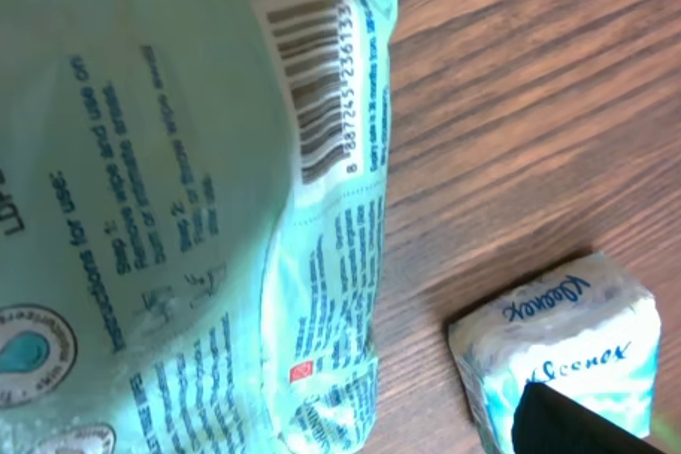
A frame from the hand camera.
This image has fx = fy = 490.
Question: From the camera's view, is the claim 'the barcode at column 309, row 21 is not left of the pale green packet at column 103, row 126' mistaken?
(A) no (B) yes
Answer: (A) no

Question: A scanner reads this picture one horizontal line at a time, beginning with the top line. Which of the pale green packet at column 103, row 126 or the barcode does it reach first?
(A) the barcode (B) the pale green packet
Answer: (A) the barcode

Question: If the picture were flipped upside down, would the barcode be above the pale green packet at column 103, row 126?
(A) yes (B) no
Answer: (B) no

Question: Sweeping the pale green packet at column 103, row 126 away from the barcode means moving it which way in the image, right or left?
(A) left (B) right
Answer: (A) left

